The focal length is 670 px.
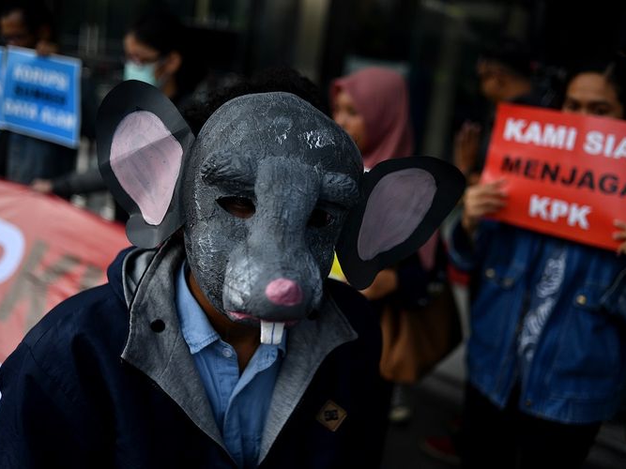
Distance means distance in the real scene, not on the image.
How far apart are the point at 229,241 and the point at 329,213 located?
0.65ft

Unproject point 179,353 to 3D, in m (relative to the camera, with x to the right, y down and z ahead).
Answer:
(-0.27, 0.24, 1.37)

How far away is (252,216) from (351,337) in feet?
1.51

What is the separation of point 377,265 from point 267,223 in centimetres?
41

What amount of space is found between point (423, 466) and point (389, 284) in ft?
4.90

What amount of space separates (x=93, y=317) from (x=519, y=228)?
6.00ft

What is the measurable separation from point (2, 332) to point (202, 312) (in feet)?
3.19

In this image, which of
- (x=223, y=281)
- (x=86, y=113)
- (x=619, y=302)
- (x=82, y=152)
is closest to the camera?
(x=223, y=281)

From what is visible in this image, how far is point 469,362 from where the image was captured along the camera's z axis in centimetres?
274

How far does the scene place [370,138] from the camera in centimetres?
312

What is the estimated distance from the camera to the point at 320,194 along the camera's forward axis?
1243 mm

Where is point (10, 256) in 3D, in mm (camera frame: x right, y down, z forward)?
(-1029, 75, 2293)

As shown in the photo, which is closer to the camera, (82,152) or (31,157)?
(31,157)

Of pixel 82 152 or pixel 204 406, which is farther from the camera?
pixel 82 152

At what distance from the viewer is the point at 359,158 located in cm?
136

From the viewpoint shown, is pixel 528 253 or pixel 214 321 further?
pixel 528 253

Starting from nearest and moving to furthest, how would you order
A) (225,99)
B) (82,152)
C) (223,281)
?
(223,281) < (225,99) < (82,152)

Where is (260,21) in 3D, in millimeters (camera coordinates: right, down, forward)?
(-520, -2111, 6667)

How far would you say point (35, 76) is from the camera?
11.9 feet

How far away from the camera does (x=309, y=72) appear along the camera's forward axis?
21.8 feet

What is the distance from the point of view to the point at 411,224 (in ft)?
5.09

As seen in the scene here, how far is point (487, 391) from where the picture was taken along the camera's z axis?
2628 millimetres

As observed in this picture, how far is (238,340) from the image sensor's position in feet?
4.85
